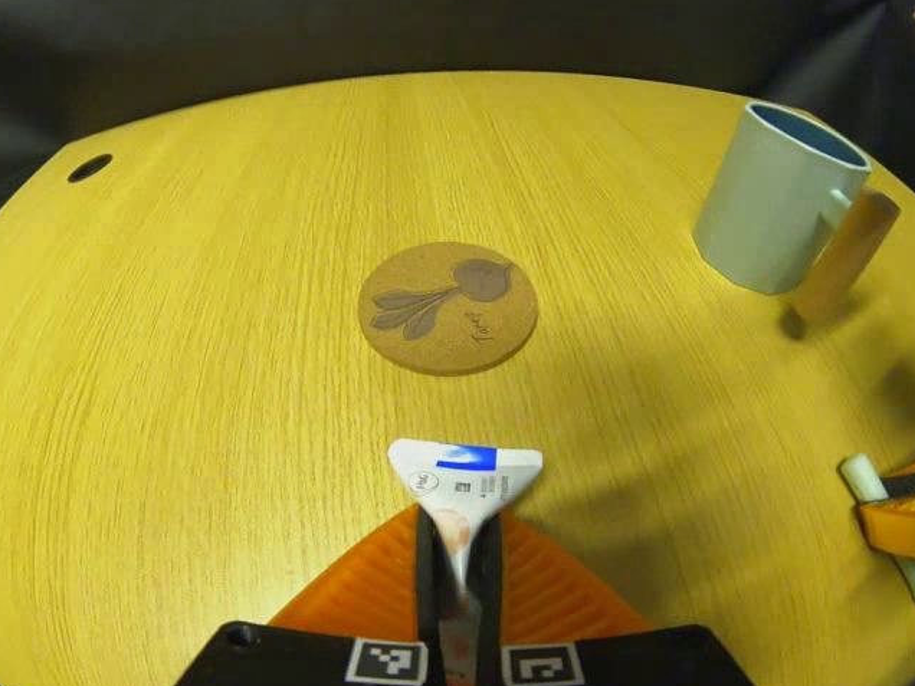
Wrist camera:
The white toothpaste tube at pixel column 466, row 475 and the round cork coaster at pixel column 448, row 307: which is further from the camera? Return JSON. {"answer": "round cork coaster"}
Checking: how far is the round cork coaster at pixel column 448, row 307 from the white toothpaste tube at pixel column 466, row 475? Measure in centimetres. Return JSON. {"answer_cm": 10.9}
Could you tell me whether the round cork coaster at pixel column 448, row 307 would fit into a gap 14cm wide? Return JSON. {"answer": true}
